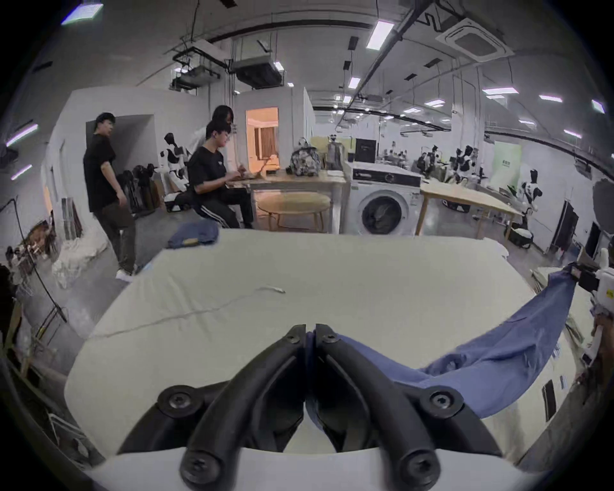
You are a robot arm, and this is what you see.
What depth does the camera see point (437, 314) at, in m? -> 0.47 m.
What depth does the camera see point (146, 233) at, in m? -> 2.33 m.
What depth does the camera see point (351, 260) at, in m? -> 0.73 m.
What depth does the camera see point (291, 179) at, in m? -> 1.40 m.
